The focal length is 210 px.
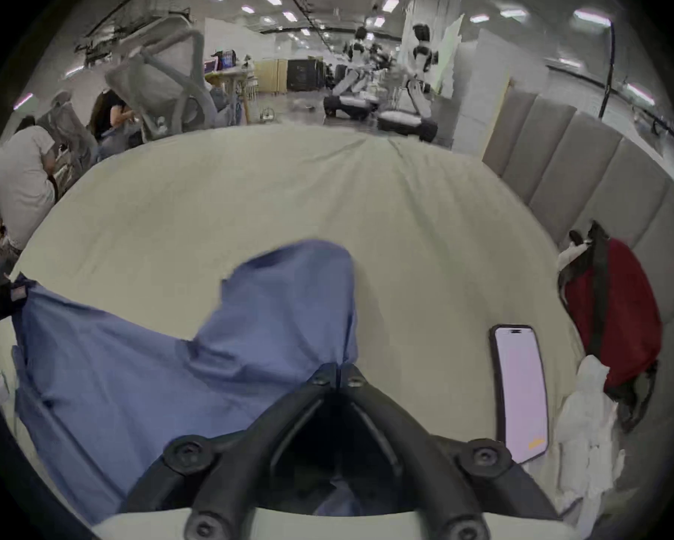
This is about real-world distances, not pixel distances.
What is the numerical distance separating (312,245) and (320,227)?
67 mm

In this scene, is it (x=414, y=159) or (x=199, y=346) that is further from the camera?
(x=414, y=159)

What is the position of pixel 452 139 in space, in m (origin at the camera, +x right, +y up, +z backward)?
(1.392, 1.596, -2.031)

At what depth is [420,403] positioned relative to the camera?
0.479 feet

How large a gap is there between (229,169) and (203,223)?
0.168 meters

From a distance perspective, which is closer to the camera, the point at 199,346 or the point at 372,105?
the point at 199,346

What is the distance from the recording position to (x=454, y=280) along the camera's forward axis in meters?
0.233

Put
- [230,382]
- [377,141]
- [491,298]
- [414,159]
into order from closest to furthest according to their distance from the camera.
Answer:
[230,382], [491,298], [414,159], [377,141]

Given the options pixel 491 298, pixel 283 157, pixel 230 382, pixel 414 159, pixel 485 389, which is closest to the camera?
pixel 230 382

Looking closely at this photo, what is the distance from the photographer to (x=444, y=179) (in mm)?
424

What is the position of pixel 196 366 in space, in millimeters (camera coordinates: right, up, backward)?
(-108, -73, -129)

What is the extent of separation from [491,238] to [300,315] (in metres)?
0.337

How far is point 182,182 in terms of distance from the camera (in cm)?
32.0

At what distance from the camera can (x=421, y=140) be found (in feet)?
6.607

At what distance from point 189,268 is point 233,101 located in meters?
1.259

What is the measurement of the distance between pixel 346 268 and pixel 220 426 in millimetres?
168

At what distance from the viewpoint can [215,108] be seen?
2.429 ft

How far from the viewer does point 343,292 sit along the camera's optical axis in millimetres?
177

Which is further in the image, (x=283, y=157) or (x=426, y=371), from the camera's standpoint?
(x=283, y=157)

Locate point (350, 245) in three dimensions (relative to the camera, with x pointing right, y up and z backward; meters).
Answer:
(0.016, 0.029, -0.249)

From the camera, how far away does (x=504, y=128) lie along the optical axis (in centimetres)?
45.9

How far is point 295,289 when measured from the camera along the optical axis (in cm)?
17.4

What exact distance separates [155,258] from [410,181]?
44.4 cm
